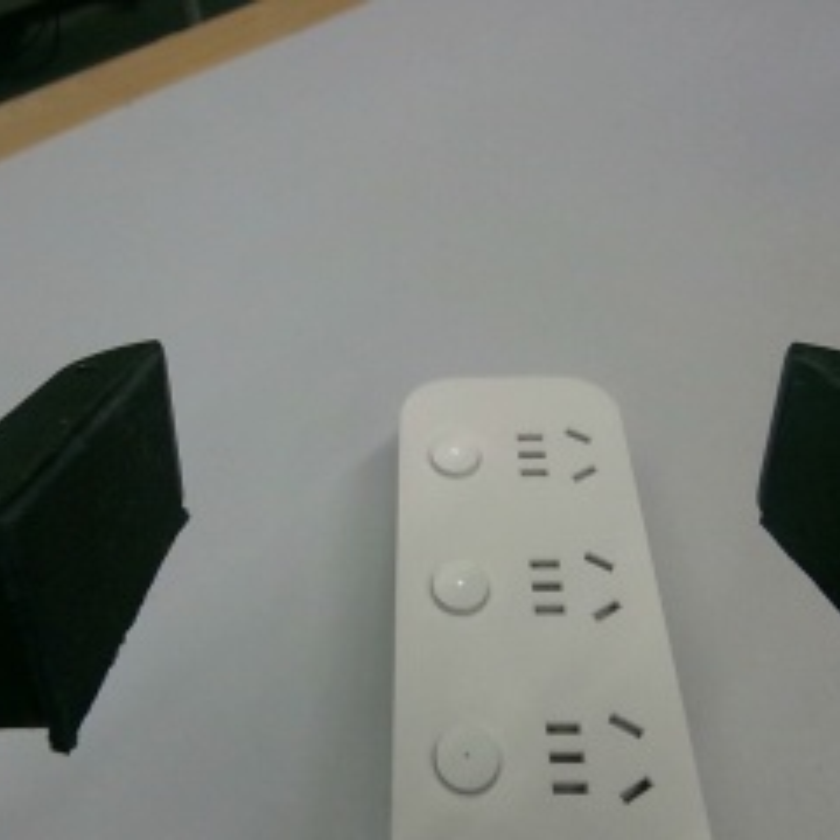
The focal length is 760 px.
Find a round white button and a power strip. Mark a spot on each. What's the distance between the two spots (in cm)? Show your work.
Round white button: at (463, 757), depth ≈ 16.8 cm
Power strip: at (544, 754), depth ≈ 16.9 cm
Difference across the image ≈ 1.8 cm
Depth difference = 16.9 − 16.8 = 0.1 cm
Distance = √(difference across the image² + depth difference²) = √(1.8² + 0.1²) = 1.8 cm
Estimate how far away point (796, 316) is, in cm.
30.1
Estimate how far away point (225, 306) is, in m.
0.314
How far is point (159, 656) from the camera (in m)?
0.218
